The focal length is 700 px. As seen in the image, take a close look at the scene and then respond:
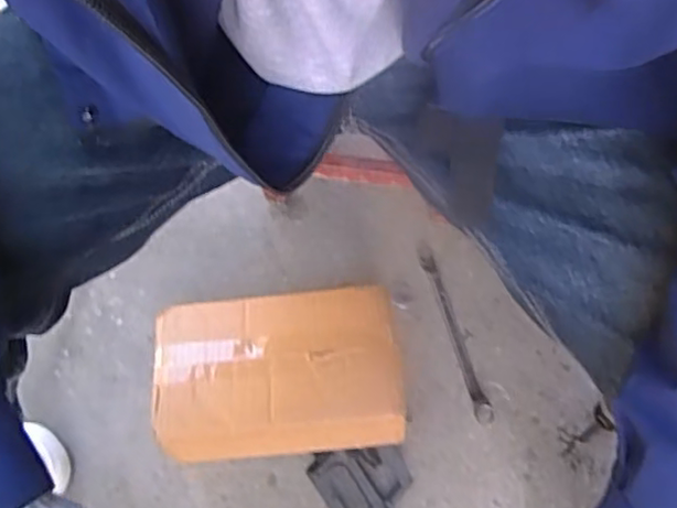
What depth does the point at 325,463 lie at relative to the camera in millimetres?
765

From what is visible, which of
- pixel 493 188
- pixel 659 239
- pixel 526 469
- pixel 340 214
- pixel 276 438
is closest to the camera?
pixel 659 239

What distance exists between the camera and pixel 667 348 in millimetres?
350

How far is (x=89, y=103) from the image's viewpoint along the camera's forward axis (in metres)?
0.434

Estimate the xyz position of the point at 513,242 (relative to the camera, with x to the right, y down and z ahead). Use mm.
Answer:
(119, -7, 473)

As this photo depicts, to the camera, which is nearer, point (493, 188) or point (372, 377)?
point (493, 188)

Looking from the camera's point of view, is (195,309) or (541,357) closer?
(195,309)

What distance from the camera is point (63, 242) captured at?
1.400ft

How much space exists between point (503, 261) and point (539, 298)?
36 millimetres

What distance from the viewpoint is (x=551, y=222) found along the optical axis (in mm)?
455

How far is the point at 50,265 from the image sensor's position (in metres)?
0.436

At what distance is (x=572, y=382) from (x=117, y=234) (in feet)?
1.905

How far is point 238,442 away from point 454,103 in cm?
45.0

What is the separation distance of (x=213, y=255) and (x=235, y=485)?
0.277m

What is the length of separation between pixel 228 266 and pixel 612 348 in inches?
20.95

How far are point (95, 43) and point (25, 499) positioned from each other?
0.202 metres

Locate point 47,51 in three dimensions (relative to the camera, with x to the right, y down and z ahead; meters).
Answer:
(-0.170, -0.119, 0.417)

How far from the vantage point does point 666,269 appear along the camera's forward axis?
0.418 metres

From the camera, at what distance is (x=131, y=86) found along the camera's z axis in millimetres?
344

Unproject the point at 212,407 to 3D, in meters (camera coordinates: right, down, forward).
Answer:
(-0.127, 0.155, 0.706)

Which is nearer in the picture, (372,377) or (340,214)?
(372,377)

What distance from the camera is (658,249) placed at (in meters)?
0.425

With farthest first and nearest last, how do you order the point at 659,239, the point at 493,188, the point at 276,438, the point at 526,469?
the point at 526,469
the point at 276,438
the point at 493,188
the point at 659,239
